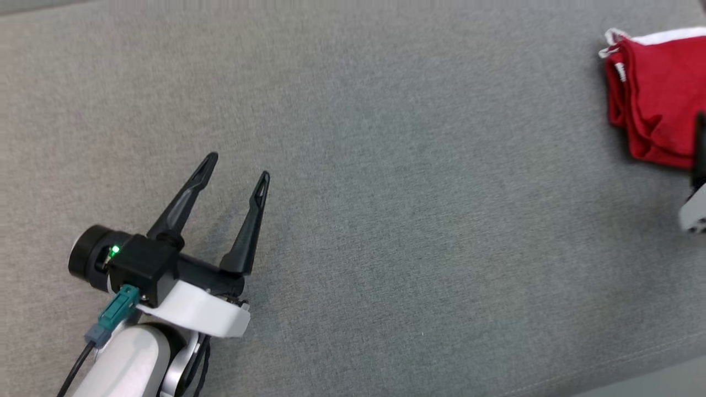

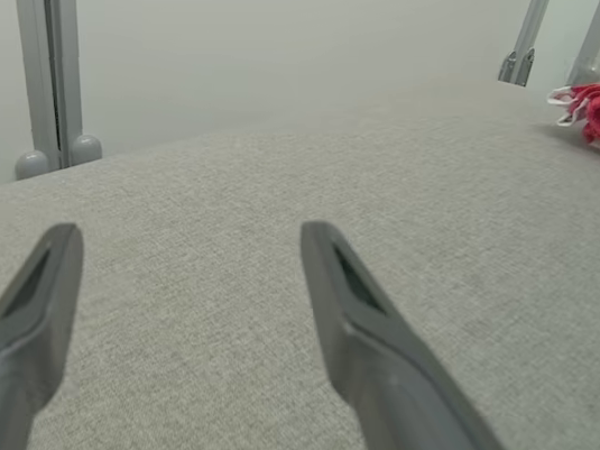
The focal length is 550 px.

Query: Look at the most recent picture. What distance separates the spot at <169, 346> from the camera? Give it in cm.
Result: 21.5 cm.
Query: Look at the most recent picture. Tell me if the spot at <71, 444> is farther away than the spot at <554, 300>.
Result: No.
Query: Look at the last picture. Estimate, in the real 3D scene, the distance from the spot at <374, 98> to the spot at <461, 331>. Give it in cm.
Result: 32.7 cm.
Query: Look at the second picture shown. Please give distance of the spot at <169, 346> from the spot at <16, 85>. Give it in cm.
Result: 46.1 cm.
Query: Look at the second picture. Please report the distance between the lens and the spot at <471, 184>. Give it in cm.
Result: 37.2 cm.
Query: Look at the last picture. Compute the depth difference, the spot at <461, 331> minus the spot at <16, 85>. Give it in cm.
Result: -29.6 cm.
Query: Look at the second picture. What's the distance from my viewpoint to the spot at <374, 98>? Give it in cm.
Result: 53.3 cm.
